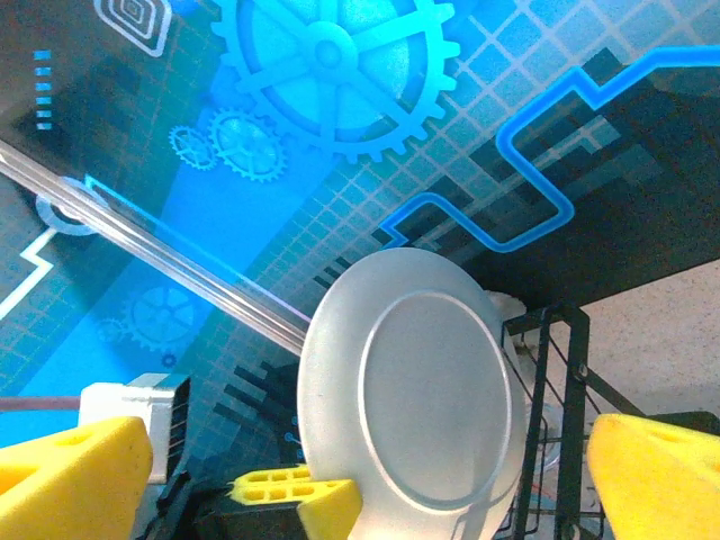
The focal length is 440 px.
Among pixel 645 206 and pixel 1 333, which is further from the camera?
pixel 1 333

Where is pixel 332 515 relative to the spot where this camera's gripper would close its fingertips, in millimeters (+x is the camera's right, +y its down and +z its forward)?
(-15, 79, 113)

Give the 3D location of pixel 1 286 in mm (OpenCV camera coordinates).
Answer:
(-630, 21, 762)

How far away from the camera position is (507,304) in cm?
65.3

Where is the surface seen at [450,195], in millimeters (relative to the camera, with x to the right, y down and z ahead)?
(117, -104, 578)

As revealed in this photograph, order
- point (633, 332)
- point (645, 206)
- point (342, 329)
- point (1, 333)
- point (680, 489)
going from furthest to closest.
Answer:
point (1, 333) > point (633, 332) > point (645, 206) > point (342, 329) > point (680, 489)

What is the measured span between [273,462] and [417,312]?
0.754 m

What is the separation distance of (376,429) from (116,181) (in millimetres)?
777

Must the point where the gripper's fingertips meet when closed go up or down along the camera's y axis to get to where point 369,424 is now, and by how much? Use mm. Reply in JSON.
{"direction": "down", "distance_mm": 44}

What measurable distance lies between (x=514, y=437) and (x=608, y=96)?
0.334m

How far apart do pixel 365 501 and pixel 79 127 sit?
77.6 centimetres

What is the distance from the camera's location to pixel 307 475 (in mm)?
235

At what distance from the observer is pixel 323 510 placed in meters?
0.203

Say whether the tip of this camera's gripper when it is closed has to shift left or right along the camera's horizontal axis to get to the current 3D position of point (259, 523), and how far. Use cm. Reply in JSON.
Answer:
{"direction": "left", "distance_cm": 4.7}

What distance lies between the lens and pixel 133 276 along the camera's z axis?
886mm

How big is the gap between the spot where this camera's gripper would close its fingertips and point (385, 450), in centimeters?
15.2

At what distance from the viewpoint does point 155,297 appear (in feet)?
2.938

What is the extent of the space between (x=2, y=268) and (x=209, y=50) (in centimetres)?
57.4

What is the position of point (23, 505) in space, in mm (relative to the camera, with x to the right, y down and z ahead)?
(-47, 32, 61)

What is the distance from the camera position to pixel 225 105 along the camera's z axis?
1.936 ft

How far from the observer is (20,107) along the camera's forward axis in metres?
0.732

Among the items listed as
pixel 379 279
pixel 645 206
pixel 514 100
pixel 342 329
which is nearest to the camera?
pixel 342 329

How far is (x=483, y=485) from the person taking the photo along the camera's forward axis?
0.274 meters

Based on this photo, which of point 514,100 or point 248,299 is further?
point 248,299

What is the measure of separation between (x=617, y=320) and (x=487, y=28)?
39.9 centimetres

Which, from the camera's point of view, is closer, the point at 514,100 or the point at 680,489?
the point at 680,489

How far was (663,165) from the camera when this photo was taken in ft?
1.482
